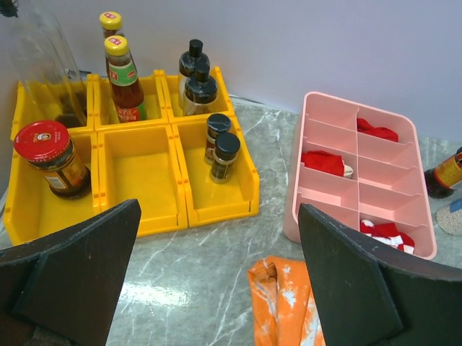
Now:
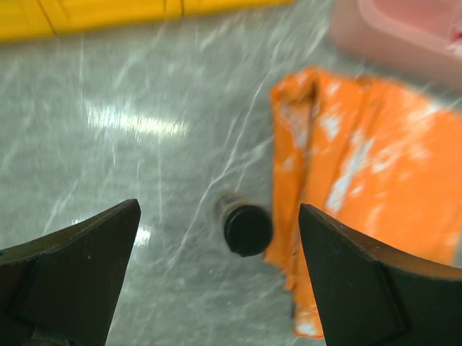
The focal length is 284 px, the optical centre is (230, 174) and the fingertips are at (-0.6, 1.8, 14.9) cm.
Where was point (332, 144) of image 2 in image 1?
[292, 311]
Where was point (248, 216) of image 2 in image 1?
out of view
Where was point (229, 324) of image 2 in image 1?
out of view
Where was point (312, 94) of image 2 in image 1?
[275, 273]
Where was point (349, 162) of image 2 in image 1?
[311, 324]
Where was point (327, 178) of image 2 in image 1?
[294, 339]
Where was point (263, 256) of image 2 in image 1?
out of view
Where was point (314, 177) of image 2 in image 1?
[282, 339]
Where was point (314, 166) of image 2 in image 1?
[281, 330]
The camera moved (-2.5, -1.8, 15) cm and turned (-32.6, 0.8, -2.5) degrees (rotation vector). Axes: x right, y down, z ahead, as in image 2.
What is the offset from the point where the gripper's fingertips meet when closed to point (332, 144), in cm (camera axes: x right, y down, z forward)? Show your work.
Same point in image 1: (292, 311)
Lens distortion: small
Corrected for the turn = (292, 311) rotated by (32.6, -0.8, 2.5) degrees = (280, 142)
Shift in x = 280 - 332 = -52 px
Pixels from centre = 280 - 230 = 50 px
Depth = (focal length * move right - pixels from centre * move ahead) / shift = (284 * (-2.5) - 50 * 15) / (-52) = (-710 - 750) / (-52) = -1460 / (-52) = 28.1 cm
Right of the camera = (x - centre x) * depth / focal length = (332 - 230) * 28.1 / 284 = 10.1 cm
Down from the camera = (y - centre y) * depth / focal length = (144 - 174) * 28.1 / 284 = -3.0 cm
Offset = (right, down, depth) - fingertips = (10.1, -3.0, 28.1) - (-0.6, 1.8, 14.9) = (10.7, -4.8, 13.2) cm
Between the fingers? no
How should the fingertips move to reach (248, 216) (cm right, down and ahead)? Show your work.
Same point in image 1: out of view, so can't triangulate
Depth: about 21.8 cm
Right of the camera = (x - centre x) * depth / focal length = (248 - 230) * 21.8 / 284 = 1.4 cm
Down from the camera = (y - centre y) * depth / focal length = (216 - 174) * 21.8 / 284 = 3.2 cm
Offset = (right, down, depth) - fingertips = (1.4, 3.2, 21.8) - (-0.6, 1.8, 14.9) = (2.0, 1.4, 6.9) cm
Between the fingers? no
